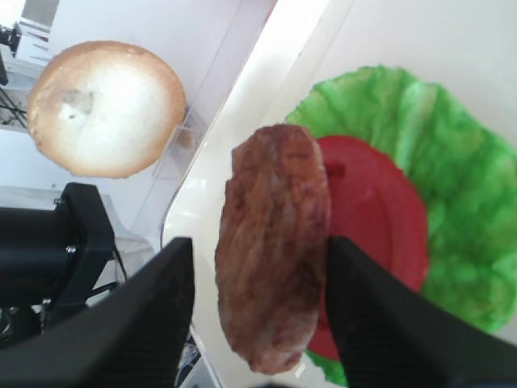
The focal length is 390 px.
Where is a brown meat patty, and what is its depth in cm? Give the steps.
Location: (271, 248)
Endpoints: (261, 371), (281, 124)
Size in pixels = sqrt((281 - 261)**2 + (371 - 124)**2) = 248 px
Real size ~ 7.8 cm
Distance from the camera = focal length * real size / size in pixels = 390 * 7.8 / 248 = 12.3 cm
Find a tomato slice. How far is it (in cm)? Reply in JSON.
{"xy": [380, 212], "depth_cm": 14.0}
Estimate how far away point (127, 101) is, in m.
0.253
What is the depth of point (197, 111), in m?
0.279
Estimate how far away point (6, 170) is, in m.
0.879
